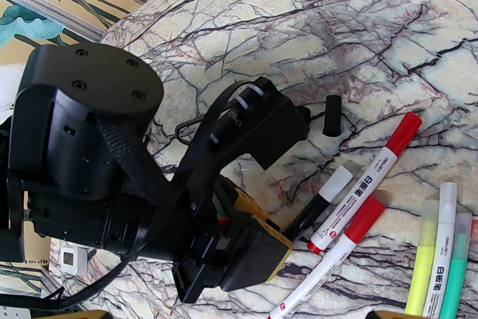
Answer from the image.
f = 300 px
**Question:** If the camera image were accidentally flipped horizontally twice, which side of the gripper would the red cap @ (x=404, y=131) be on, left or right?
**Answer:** right

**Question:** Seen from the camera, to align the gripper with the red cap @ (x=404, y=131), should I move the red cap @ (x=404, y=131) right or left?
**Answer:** left

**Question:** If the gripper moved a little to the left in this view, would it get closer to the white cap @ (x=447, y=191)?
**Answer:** no

